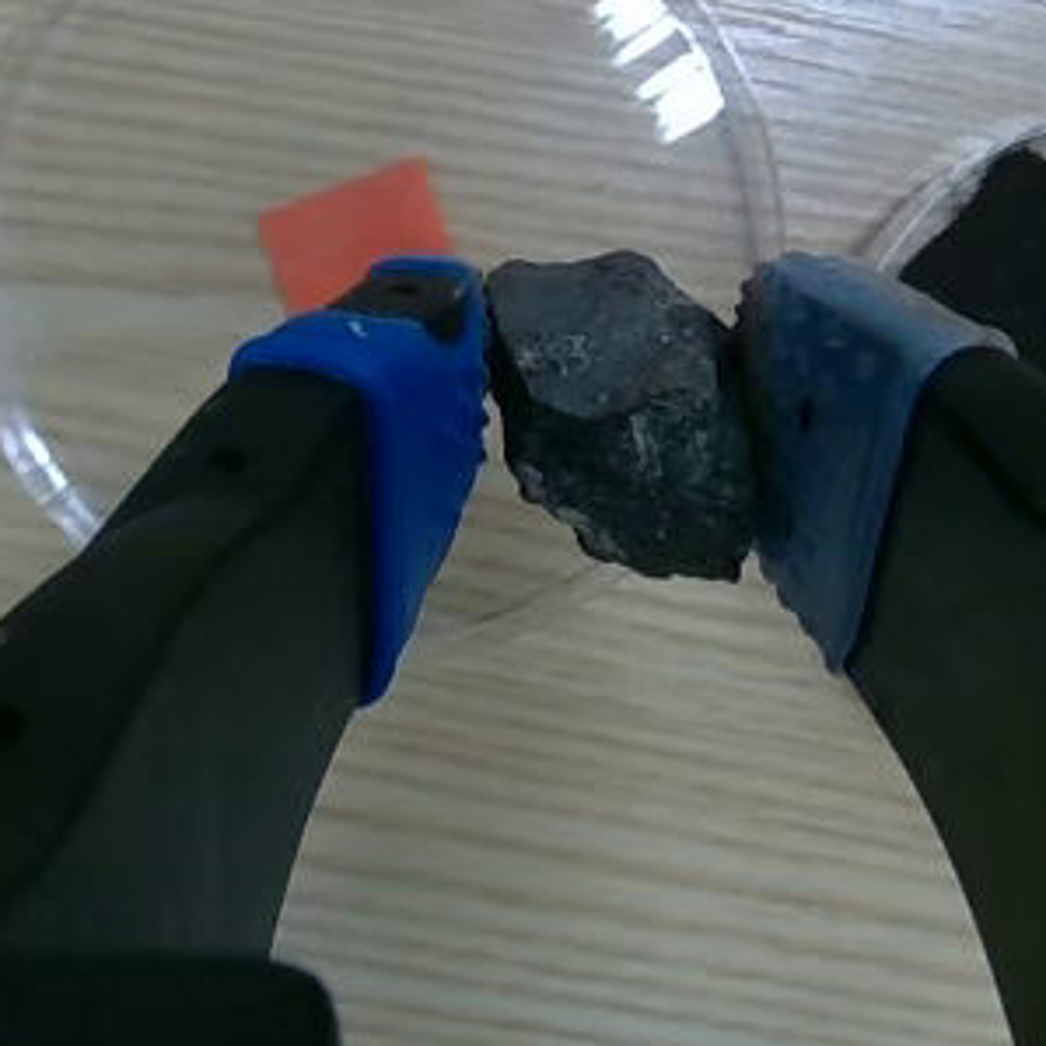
1. Of the small dark mineral located at (610,372) and the petri dish located at (316,15), which has the smaller depth?
small dark mineral
2. How far should the jaws open to grab the small dark mineral located at (610,372)? (Unit: cm) Leave out the unit.
2.4
3. Estimate the physical length of the small dark mineral located at (610,372) from the picture. (Unit: cm) Leave out the unit.
3.4
